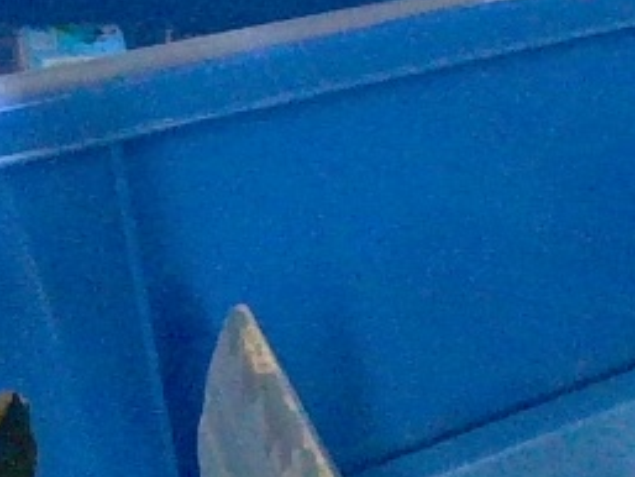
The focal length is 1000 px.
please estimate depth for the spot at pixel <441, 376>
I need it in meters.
~0.322 m.

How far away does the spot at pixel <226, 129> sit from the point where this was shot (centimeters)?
~24.2 cm.

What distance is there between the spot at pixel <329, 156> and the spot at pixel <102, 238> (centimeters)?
~6.1 cm.

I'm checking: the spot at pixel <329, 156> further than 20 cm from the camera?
Yes.

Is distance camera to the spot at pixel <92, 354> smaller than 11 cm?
No.

